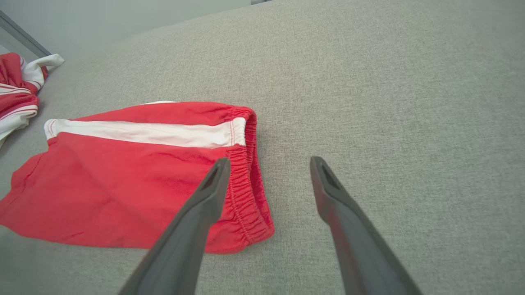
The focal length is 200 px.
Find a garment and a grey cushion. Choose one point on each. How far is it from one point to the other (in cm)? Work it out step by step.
Garment: at (99, 194), depth ≈ 21.7 cm
Grey cushion: at (380, 84), depth ≈ 20.8 cm
Gap across the image ≈ 32.3 cm
Depth gap = 21.7 − 20.8 = 0.9 cm
Straight-line distance = √(gap across the image² + depth gap²) = √(32.3² + 0.9²) = 32.3 cm
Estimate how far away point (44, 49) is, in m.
0.849
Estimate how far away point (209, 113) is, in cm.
20.6
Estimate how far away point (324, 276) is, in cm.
15.5
